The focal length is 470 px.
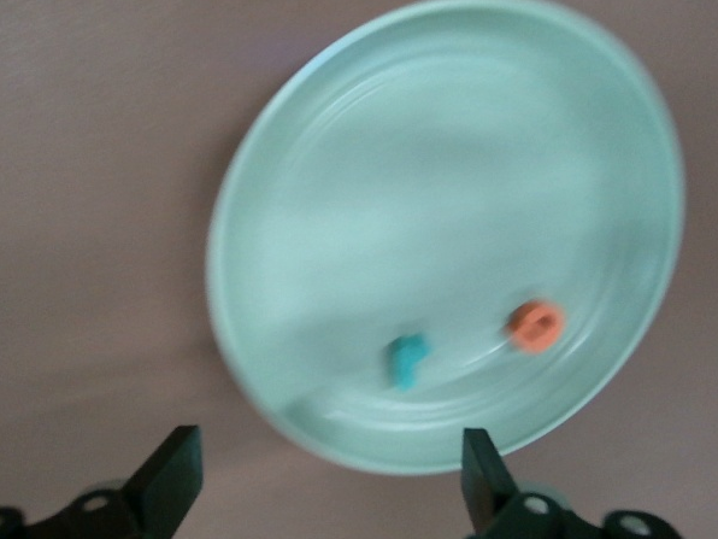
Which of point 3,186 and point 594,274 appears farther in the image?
point 594,274

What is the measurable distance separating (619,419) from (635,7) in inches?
8.55

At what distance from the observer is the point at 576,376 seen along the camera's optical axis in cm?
22.8

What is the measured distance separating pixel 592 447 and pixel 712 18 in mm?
230

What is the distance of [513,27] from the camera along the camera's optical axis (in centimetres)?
16.7

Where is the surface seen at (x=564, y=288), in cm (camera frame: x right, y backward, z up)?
(10.0, -22.4, -0.9)

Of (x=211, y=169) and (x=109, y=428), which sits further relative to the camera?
(x=109, y=428)

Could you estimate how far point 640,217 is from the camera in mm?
207

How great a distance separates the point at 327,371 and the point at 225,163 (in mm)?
100

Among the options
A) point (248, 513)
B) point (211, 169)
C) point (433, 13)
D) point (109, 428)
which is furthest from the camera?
point (248, 513)

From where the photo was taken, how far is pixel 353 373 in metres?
0.217

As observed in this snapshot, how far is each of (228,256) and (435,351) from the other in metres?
0.108

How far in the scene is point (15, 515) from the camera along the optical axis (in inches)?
4.07

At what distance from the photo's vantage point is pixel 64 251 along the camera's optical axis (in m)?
0.181

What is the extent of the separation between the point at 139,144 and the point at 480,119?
0.132 m

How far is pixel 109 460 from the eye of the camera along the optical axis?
8.45 inches

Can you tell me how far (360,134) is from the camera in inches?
7.09

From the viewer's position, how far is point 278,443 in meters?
0.229

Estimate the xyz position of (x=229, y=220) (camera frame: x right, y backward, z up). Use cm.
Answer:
(-4.6, -16.7, 1.8)

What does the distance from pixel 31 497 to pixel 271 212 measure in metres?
0.174

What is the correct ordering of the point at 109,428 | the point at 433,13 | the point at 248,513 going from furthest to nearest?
the point at 248,513
the point at 109,428
the point at 433,13

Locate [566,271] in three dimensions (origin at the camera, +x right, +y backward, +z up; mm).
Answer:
(100, -221, -1)

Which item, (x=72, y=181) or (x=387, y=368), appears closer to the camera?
(x=72, y=181)
